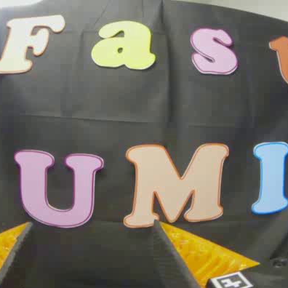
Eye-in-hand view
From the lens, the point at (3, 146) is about 81 centimeters away.
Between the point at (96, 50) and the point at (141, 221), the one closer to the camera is the point at (141, 221).
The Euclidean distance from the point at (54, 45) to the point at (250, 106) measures 88 centimeters.
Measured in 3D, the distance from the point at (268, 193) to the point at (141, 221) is 50 centimeters.
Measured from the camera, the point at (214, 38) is 96 centimeters away.
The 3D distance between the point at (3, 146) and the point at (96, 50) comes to 60 centimeters.
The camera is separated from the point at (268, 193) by 82 centimeters.
